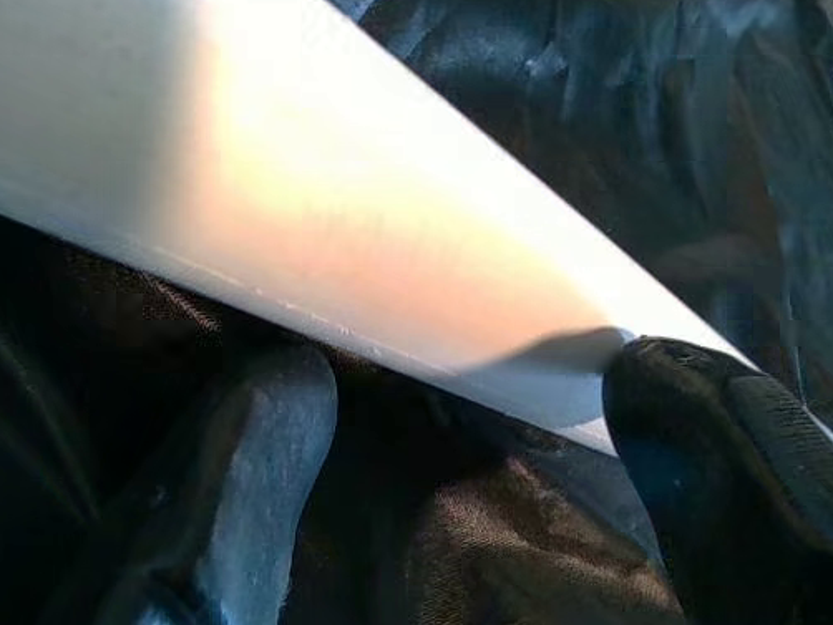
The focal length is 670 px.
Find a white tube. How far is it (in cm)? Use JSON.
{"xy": [170, 110], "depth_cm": 6.0}
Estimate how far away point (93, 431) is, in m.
0.086
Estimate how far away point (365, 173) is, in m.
0.070
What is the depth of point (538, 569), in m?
0.124
